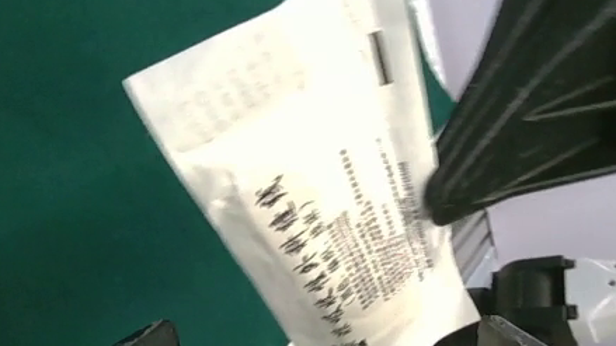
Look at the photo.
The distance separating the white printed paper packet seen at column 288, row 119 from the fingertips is 6.3 cm.
